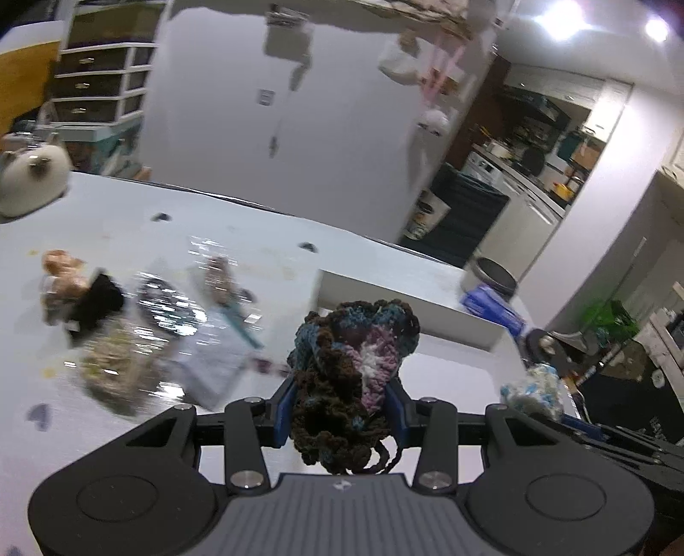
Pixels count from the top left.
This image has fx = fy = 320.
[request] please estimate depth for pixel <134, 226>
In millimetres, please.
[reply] That's 420 mm.
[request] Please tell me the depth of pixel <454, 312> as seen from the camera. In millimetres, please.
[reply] Roughly 451 mm.
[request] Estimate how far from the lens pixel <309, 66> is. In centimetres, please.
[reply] Close to 83.3 cm.
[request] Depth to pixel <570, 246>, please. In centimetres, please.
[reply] Roughly 148.3 cm from the viewpoint.
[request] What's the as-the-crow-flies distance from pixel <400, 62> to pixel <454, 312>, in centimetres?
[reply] About 91.7 cm.
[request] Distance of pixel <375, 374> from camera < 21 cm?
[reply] Yes
